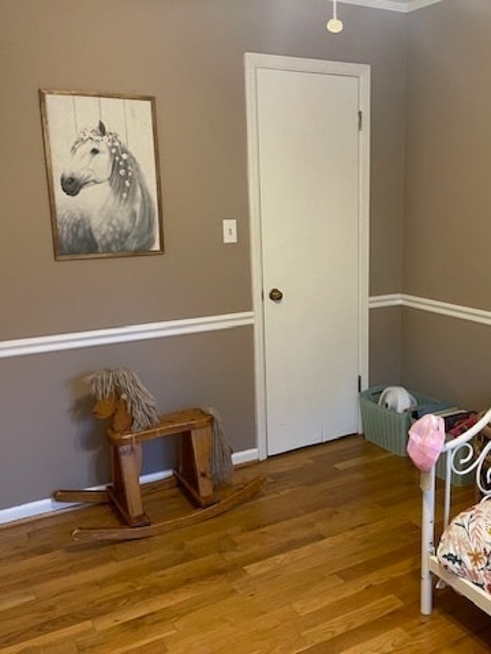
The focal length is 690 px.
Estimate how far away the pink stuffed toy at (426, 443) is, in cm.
225.2
